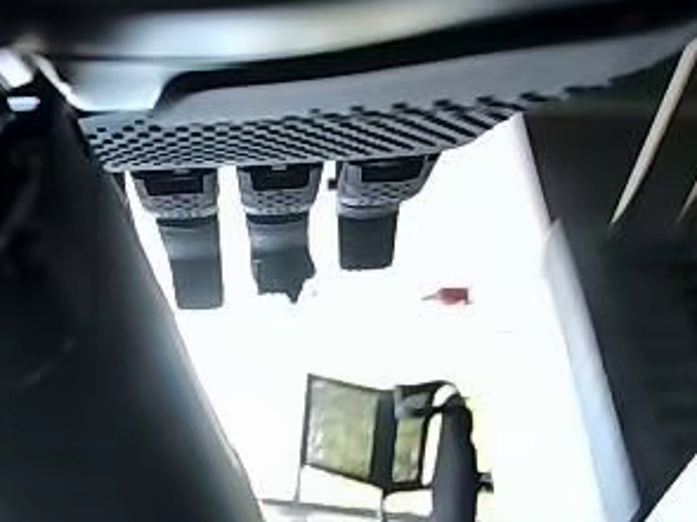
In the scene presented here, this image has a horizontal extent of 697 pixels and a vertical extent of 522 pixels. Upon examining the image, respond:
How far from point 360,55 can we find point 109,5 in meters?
0.020

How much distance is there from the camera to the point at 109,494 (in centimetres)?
6.8

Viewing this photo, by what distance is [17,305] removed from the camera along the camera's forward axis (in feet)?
0.189

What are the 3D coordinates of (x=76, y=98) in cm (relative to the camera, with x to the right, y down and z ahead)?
(-2.4, -1.5, 6.2)

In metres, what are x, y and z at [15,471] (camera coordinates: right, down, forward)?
(-0.032, 0.020, 0.064)

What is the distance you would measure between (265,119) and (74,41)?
0.081ft

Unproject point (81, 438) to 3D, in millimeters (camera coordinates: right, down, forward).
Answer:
(-26, 17, 65)

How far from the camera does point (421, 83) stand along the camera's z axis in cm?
6.5

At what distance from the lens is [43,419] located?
0.205ft

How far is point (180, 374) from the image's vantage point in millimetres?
72

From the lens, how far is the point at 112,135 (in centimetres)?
8.2

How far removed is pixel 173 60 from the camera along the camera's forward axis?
57 mm

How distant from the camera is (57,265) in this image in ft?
0.197

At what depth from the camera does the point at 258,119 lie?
7.4cm

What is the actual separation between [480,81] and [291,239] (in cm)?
9.9
